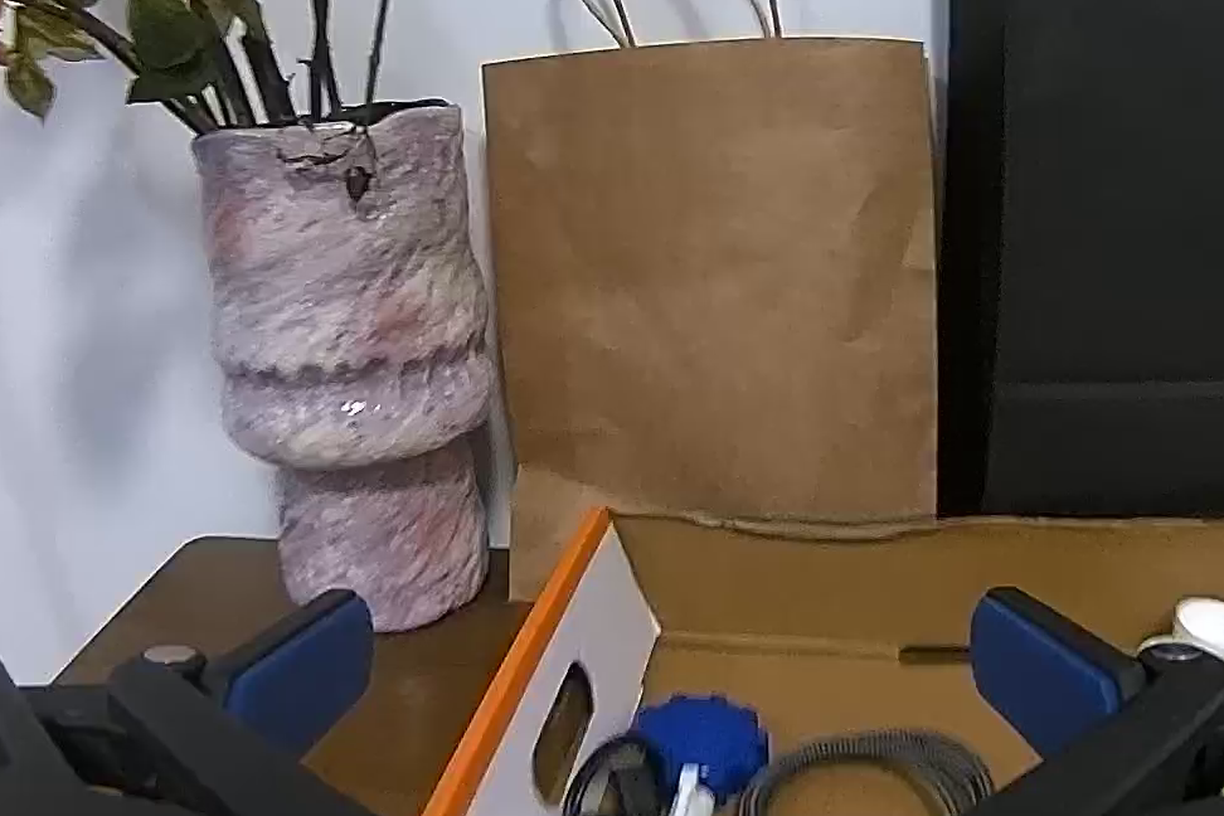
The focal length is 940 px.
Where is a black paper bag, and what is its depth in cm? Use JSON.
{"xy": [1207, 135], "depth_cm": 34.1}
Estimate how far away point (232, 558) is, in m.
0.500
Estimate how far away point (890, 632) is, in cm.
40.5
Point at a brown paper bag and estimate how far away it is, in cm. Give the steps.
Location: (710, 219)
Endpoints: (492, 235), (932, 210)
Size in the image = √((932 - 492)² + (235 - 210)²) = 441 px
Actual size ≈ 20.8 cm
Distance = focal length · actual size / size in the image = 940 · 20.8 / 441 = 44.3 cm
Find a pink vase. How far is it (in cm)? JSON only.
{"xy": [353, 305], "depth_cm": 37.2}
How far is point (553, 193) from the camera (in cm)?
43.3
